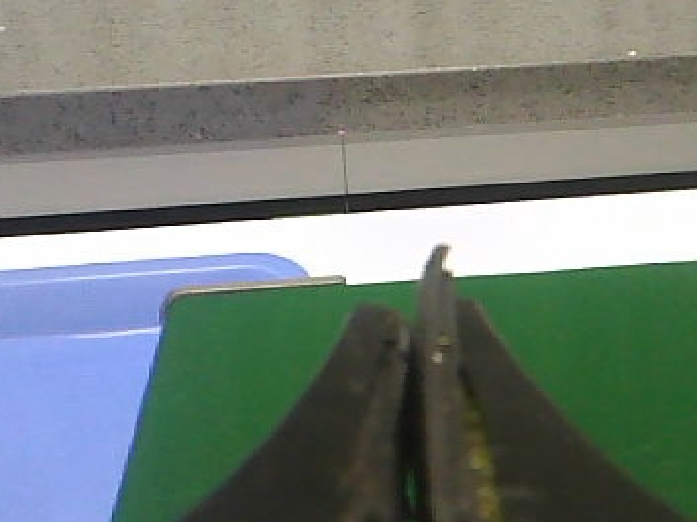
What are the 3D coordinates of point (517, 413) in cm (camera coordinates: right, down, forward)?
(1.5, 1.3, 8.7)

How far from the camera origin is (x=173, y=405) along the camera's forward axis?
1.226 ft

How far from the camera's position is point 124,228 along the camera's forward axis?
0.620m

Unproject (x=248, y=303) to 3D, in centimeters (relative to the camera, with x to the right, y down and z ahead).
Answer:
(-4.2, 1.8, 42.0)

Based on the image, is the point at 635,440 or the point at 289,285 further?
the point at 289,285

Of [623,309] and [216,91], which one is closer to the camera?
[623,309]

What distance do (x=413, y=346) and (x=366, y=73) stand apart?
46.1cm

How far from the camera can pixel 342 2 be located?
0.665 metres

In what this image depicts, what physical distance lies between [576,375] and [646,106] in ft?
0.873

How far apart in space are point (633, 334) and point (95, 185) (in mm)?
355

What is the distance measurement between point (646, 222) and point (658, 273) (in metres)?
0.174

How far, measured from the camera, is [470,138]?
0.590m

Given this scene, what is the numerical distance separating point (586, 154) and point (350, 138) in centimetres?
15.0

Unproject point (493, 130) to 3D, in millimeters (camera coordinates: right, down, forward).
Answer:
(90, -80, 587)

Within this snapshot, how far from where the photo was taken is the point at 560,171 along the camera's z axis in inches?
23.85

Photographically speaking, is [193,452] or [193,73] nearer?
[193,452]

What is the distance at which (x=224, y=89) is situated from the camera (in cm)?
56.1

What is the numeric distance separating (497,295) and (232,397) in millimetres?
119

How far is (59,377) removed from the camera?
494 millimetres

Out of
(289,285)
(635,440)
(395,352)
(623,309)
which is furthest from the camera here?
(289,285)

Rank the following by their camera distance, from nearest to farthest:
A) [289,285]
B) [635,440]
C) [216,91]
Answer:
[635,440], [289,285], [216,91]

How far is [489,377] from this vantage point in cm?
9.3

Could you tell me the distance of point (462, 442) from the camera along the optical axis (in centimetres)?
8.4
